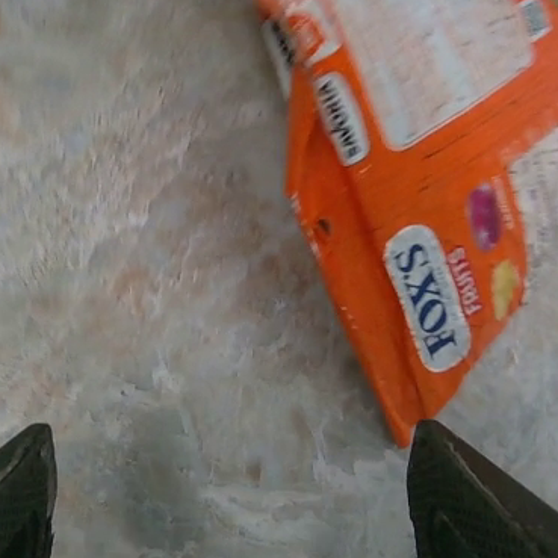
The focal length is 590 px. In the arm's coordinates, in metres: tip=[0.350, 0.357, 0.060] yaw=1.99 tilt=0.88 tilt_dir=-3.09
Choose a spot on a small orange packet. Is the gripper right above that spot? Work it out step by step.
Small orange packet: pixel (443, 26)
Spot straight below the gripper: (151, 453)
Offset right in the image: about 0.059 m
Offset up in the image: about 0.104 m
Image right, in the arm's axes = (cos(yaw), sin(yaw)) = (cos(1.99), sin(1.99)) = (-0.407, 0.913)
Image up, in the arm's axes = (-sin(yaw), cos(yaw)) = (-0.913, -0.407)
Move = offset right * image right + offset up * image up = 0.059 * (-0.407, 0.913) + 0.104 * (-0.913, -0.407) = (-0.119, 0.012) m
Goal = tip + move = (0.350, 0.357) + (-0.119, 0.012) = (0.231, 0.369) m
Distance to move = sqrt((-0.119)^2 + 0.012^2) = 0.120 m
Lined up (within 0.02 m)? 0.120 >= 0.02, so no
